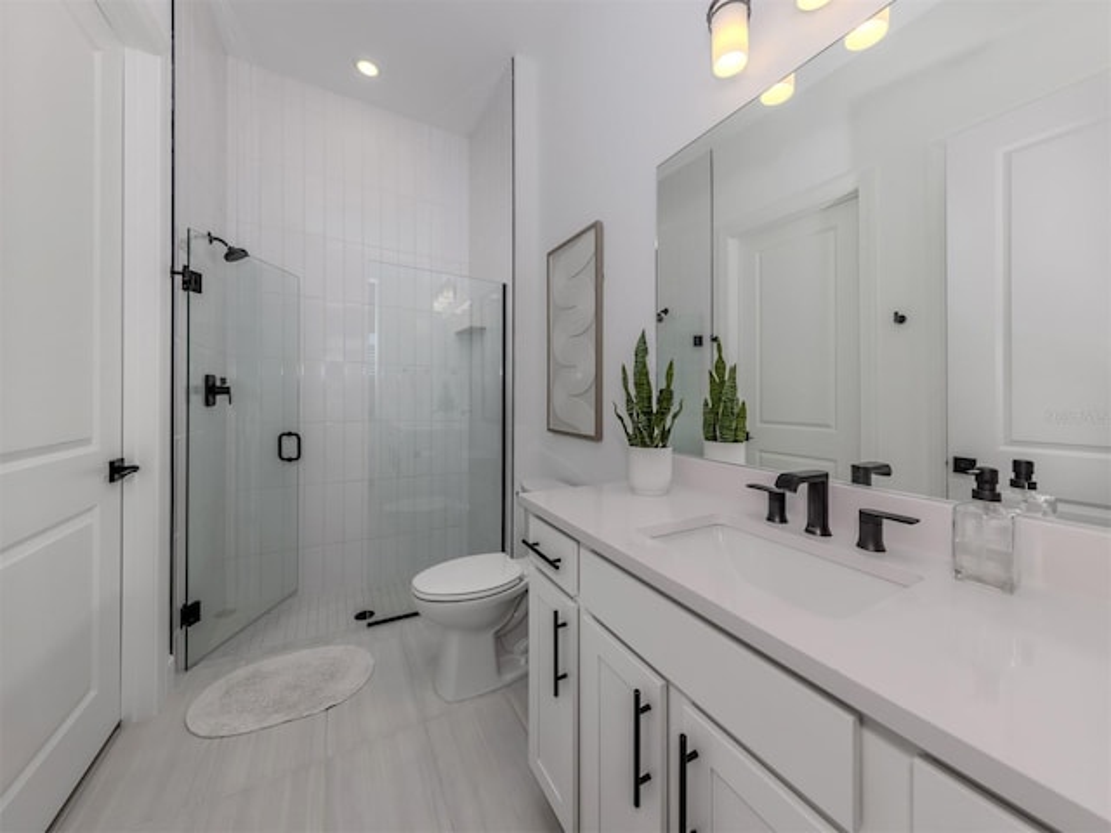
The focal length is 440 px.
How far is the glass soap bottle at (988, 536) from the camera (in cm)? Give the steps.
Opposite edges: (984, 466), (984, 584)
Actual span ~ 18.3 cm
Span in pixels = 584 - 466 = 118 px
Distance from the camera = focal length * actual span / span in pixels = 440 * 18.3 / 118 = 68.2 cm
